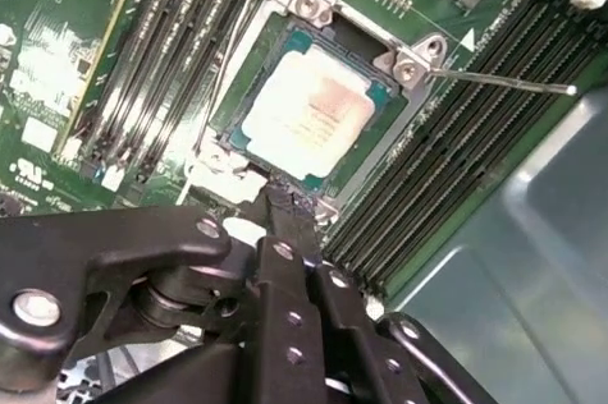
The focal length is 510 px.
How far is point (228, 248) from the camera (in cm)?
11.5
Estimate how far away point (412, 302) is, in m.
0.245
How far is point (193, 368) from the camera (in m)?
0.079
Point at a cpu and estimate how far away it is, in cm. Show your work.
Position in the image: (324, 109)
Endpoints: (274, 164), (342, 64)
Size in pixels = √((342 - 274)² + (164 - 64)²) = 121 px
Actual size ≈ 4.8 cm
Depth = focal length × actual size / size in pixels = 510 × 4.8 / 121 = 20.2 cm
